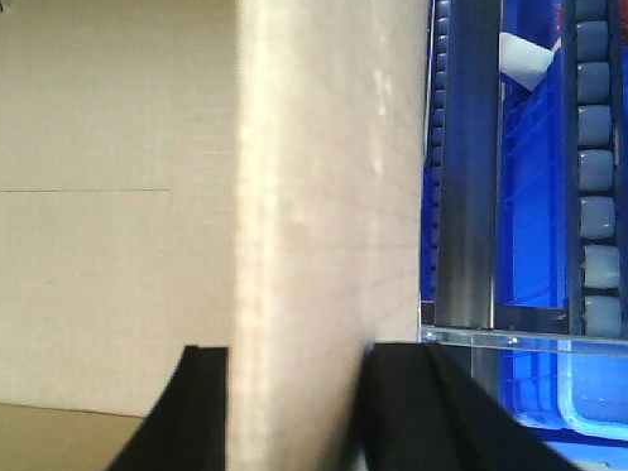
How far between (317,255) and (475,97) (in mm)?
385

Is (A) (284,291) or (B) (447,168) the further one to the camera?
(B) (447,168)

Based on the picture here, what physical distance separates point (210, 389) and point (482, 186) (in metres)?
0.349

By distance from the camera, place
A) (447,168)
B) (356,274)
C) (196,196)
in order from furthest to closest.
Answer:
(447,168) → (196,196) → (356,274)

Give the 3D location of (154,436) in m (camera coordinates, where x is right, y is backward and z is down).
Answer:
(-0.021, -0.085, 0.027)

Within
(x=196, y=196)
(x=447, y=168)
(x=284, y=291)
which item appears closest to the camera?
(x=284, y=291)

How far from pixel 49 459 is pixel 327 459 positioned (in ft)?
0.828

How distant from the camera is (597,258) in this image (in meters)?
0.431

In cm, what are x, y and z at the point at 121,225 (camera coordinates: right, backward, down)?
(-10.8, -35.2, -0.6)

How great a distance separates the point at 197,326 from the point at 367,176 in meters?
0.249

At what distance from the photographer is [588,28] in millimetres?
481

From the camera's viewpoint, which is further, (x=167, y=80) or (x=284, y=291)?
(x=167, y=80)

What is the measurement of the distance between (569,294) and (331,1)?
39.8cm

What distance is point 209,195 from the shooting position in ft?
1.113

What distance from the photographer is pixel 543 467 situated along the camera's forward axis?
7.6 centimetres

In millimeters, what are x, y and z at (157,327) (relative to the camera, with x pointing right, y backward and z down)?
(-86, -346, 50)

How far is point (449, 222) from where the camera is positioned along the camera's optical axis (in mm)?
433

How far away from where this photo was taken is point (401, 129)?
145 millimetres

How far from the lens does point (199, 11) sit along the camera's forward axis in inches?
13.34

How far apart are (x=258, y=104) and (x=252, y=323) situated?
24 millimetres

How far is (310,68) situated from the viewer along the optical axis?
7.6 cm

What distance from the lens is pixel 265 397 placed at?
6.8 cm

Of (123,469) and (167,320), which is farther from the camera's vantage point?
(167,320)
